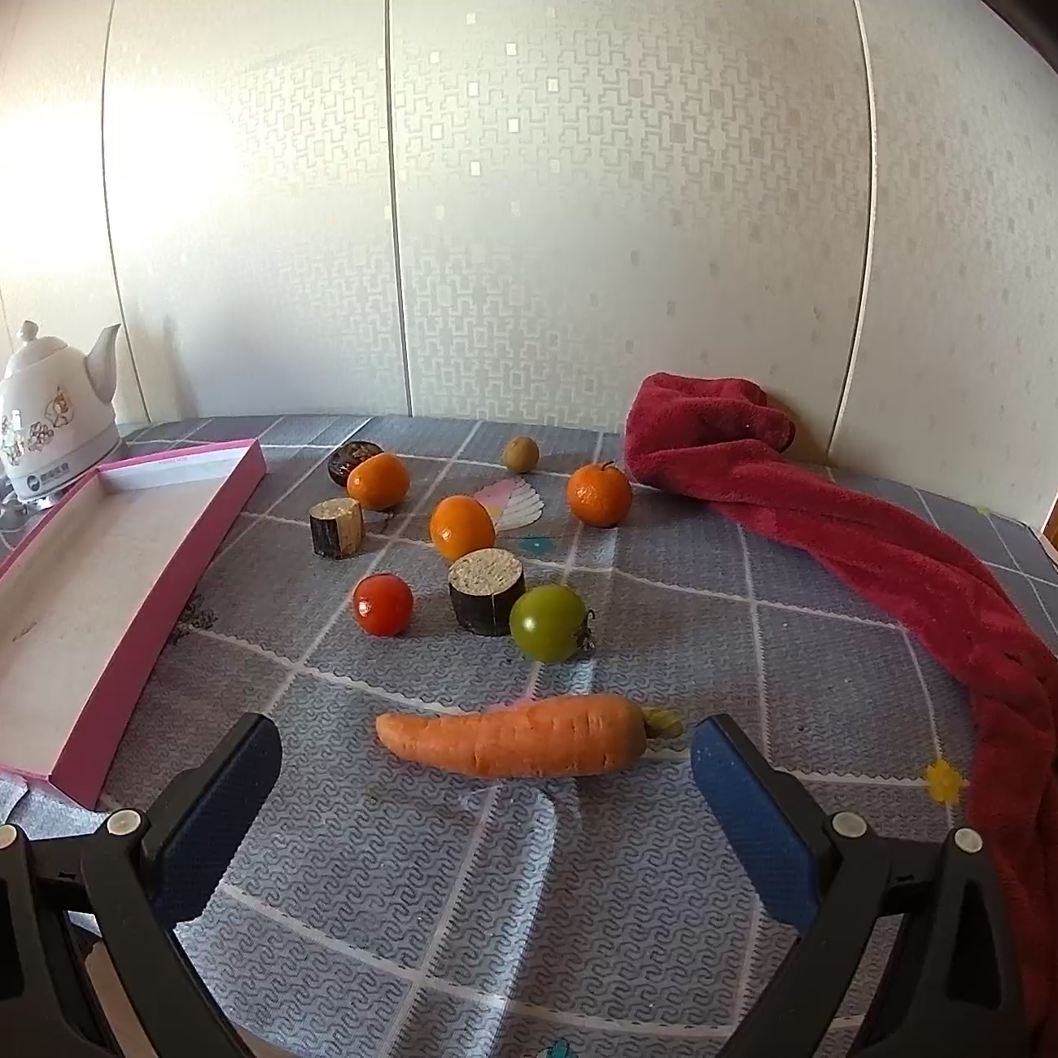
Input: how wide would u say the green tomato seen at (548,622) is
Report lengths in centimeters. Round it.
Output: 3cm
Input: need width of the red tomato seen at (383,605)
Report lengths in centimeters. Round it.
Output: 3cm
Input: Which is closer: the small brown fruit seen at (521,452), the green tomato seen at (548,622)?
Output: the green tomato
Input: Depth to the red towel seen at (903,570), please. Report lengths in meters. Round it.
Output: 0.20m
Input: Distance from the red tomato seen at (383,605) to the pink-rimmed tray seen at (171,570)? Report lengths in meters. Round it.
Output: 0.12m
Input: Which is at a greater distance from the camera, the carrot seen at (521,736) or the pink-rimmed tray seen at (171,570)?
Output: the pink-rimmed tray
